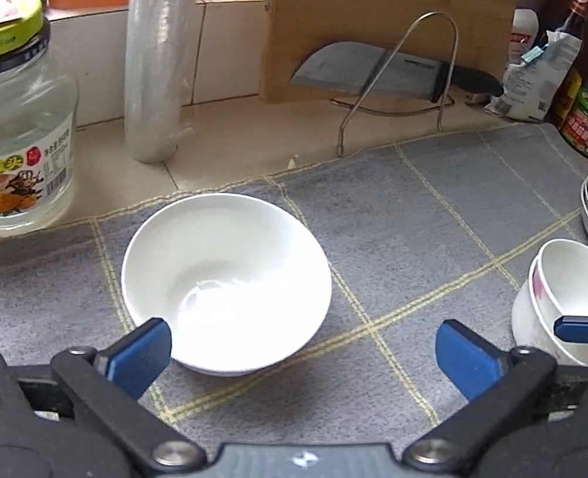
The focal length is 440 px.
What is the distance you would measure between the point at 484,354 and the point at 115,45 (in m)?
0.352

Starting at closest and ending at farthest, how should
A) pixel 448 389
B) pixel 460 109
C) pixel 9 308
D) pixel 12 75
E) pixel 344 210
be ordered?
pixel 12 75
pixel 9 308
pixel 448 389
pixel 344 210
pixel 460 109

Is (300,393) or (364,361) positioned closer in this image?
(300,393)

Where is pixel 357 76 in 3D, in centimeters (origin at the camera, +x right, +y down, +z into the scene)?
(5.7, -14.7, 37.7)

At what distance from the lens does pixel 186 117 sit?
40.5cm

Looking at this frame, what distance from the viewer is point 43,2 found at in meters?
0.278

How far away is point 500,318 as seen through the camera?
0.330 meters

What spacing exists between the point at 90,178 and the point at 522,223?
41.8 cm

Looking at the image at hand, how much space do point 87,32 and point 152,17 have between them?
8.0cm

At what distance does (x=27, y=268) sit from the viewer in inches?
10.17

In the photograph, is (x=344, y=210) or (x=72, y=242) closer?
(x=72, y=242)

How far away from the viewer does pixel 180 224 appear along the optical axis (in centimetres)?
25.9

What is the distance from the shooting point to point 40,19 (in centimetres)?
20.8

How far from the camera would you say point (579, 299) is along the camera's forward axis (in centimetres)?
32.5

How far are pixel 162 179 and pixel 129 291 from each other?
15.0 centimetres

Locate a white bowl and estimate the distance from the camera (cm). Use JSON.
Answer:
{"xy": [228, 278], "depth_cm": 29.1}

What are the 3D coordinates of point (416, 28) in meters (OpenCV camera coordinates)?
(0.118, -0.203, 0.379)

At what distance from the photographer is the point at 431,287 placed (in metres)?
0.335
